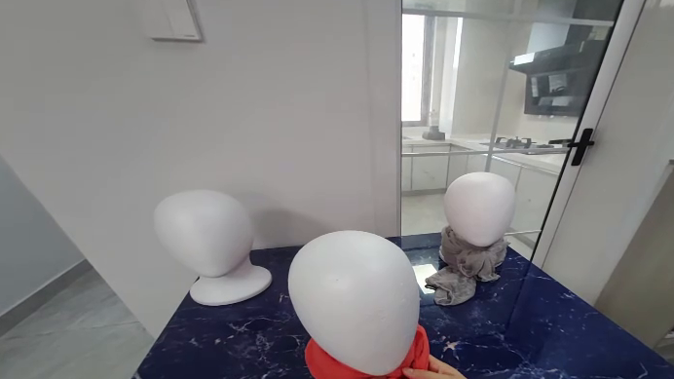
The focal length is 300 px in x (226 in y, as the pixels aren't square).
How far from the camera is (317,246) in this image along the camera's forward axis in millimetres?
368

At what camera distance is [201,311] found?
0.61 metres

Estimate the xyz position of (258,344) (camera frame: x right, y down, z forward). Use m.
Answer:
(-0.139, 0.353, 0.498)

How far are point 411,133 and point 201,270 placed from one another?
2.89 metres

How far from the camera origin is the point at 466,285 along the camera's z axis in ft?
1.88

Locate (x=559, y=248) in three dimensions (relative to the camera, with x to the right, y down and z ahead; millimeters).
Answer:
(1034, 349, 1219)

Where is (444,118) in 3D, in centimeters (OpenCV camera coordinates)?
(109.2, -93.4, 313.7)

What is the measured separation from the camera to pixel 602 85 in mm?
986

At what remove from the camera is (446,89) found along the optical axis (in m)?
3.21

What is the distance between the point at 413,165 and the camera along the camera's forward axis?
3.25 meters

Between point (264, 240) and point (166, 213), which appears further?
point (264, 240)

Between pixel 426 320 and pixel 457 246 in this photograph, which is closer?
pixel 426 320

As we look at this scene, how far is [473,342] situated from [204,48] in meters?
0.85

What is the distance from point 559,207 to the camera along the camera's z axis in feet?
3.91

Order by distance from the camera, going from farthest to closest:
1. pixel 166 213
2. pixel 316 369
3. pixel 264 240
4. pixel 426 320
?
pixel 264 240 → pixel 166 213 → pixel 426 320 → pixel 316 369

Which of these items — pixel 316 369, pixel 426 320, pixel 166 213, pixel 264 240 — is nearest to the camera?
pixel 316 369

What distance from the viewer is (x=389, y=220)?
2.881 feet

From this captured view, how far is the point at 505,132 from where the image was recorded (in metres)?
2.61

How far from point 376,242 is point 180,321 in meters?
0.49

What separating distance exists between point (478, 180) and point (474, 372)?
489 mm

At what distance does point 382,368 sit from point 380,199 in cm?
61.0

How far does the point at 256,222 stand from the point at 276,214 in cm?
5.5
